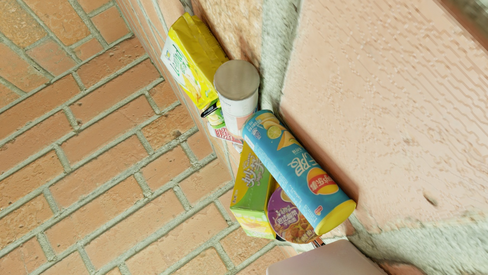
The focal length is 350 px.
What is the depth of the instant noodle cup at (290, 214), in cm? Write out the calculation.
Edge pixels: (273, 191), (313, 241)
Actual size across the line of sight ≈ 12.2 cm
Size in the image = sqrt((313 - 273)^2 + (241 - 191)^2) = 64 px
Distance = focal length * actual size / size in the image = 350 * 12.2 / 64 = 66.7 cm
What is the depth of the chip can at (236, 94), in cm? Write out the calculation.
Edge pixels: (237, 59), (237, 139)
Actual size across the line of sight ≈ 14.6 cm
Size in the image = 139 - 59 = 80 px
Distance = focal length * actual size / size in the image = 350 * 14.6 / 80 = 63.9 cm
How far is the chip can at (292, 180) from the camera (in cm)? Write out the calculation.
Edge pixels: (247, 120), (341, 223)
Actual size across the line of sight ≈ 22.0 cm
Size in the image = sqrt((341 - 247)^2 + (223 - 120)^2) = 139 px
Distance = focal length * actual size / size in the image = 350 * 22.0 / 139 = 55.4 cm
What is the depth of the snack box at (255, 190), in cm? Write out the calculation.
Edge pixels: (247, 144), (247, 235)
Actual size across the line of sight ≈ 19.4 cm
Size in the image = 235 - 144 = 91 px
Distance = focal length * actual size / size in the image = 350 * 19.4 / 91 = 74.6 cm
